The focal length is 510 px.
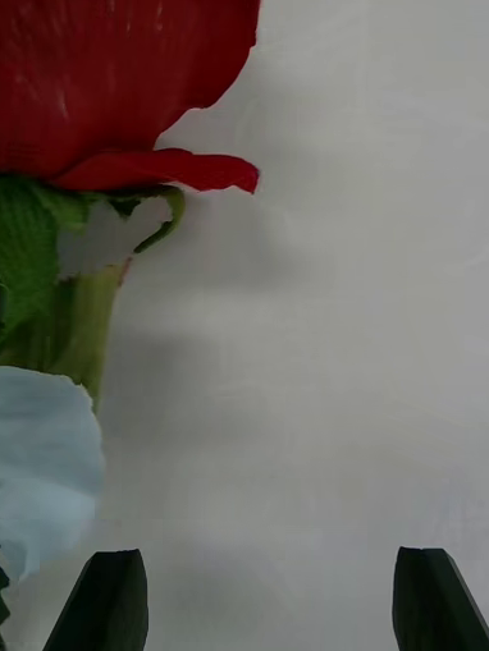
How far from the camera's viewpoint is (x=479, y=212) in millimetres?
144

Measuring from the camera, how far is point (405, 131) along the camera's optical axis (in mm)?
139

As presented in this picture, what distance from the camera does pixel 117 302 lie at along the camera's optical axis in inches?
5.10

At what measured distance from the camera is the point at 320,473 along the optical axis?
0.14 meters

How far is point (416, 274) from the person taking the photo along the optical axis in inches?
5.59

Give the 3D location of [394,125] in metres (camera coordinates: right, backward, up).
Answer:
(0.042, -0.138, 0.056)

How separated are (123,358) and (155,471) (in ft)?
0.10

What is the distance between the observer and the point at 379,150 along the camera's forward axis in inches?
5.43

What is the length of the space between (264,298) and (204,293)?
0.02 m

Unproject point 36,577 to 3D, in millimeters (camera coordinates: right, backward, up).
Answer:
(-53, -131, -65)

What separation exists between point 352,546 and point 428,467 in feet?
0.10

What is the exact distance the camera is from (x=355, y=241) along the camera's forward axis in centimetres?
13.9

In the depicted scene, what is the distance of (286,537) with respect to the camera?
0.462 feet

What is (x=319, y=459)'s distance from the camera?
141mm

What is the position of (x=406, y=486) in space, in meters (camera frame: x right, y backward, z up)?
(0.047, -0.146, -0.047)

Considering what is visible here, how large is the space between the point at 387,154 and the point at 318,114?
2.2cm

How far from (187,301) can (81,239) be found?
31 millimetres

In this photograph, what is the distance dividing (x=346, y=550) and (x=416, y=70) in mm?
138
